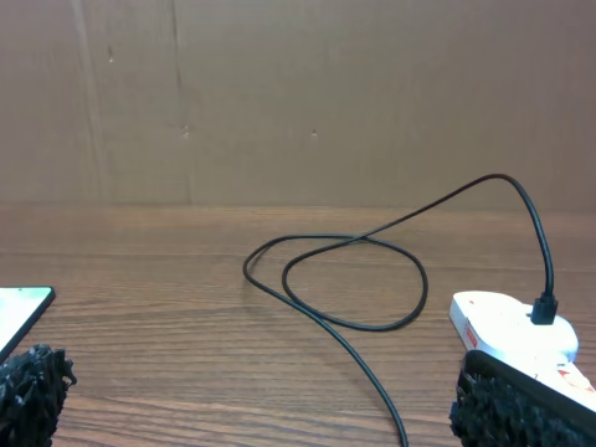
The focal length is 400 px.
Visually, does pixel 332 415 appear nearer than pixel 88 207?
Yes

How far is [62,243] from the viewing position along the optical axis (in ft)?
1.693

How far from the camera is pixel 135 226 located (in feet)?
1.857

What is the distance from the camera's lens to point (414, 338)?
1.223 feet

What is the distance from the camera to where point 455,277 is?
46.7 centimetres

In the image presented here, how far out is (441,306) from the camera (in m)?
0.418

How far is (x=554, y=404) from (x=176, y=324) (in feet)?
1.160

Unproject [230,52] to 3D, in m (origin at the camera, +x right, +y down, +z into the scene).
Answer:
(-0.093, -0.235, 0.545)

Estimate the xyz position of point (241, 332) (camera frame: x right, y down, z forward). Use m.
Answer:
(-0.053, 0.101, 0.374)

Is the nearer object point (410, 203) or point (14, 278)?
point (14, 278)

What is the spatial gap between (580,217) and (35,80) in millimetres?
822

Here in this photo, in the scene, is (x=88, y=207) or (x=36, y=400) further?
(x=88, y=207)

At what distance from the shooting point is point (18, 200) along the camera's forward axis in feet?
2.106

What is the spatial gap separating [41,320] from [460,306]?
39.7 cm

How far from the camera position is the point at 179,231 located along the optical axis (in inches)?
21.89

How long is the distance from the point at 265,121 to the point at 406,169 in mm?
221

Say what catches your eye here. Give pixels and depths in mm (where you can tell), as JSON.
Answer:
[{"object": "socket", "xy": [510, 319], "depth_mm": 322}, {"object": "charger cable", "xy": [360, 239]}]

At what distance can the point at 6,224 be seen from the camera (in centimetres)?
56.7
